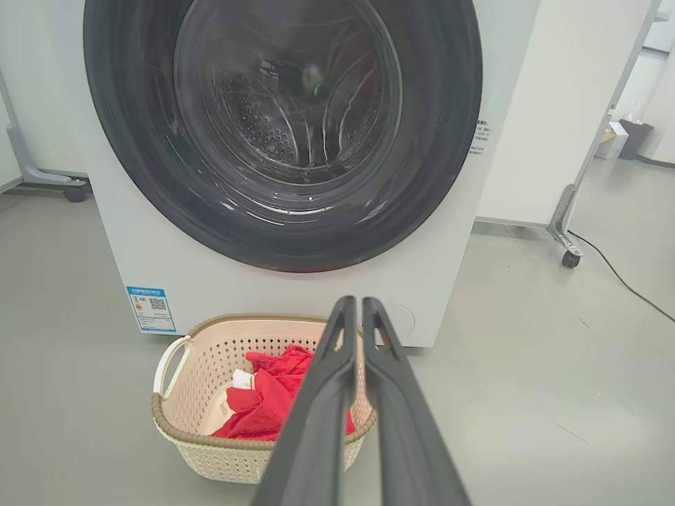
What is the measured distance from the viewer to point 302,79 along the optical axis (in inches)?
16.46

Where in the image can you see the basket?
[185,422]

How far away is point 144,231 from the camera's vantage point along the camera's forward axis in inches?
20.24

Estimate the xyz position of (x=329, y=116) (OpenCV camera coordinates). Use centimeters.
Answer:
(-1.0, -17.5, 43.9)

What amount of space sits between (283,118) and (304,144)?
42mm

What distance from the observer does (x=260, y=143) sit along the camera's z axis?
1.529ft

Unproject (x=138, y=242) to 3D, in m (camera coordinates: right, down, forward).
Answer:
(-0.294, -0.016, 0.520)

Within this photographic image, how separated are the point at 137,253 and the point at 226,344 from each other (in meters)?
0.192

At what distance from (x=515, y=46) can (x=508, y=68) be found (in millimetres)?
22

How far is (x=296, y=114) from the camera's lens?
1.462 ft

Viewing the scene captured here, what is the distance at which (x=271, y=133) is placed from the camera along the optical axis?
1.511 ft

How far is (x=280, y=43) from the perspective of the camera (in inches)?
15.47

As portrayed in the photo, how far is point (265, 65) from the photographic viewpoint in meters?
0.412

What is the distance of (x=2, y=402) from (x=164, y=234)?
1.084 ft

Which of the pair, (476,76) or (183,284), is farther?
(183,284)

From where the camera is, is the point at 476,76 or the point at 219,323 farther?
the point at 219,323

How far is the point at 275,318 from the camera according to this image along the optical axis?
0.534 meters
